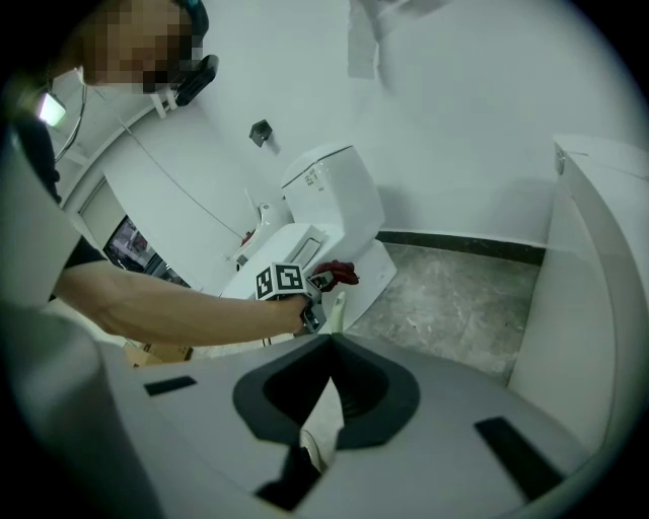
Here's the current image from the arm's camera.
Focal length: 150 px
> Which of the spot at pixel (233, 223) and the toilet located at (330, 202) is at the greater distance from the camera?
I think the spot at pixel (233, 223).
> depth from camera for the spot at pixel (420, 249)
77.1 cm from the camera.
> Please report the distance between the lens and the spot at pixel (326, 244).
Looks like 47.3 cm.
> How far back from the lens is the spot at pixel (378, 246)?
Its depth is about 67.6 cm.
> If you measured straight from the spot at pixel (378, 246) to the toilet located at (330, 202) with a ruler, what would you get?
I'd say 32.8 cm.
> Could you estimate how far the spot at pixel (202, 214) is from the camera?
Its depth is about 157.5 cm.
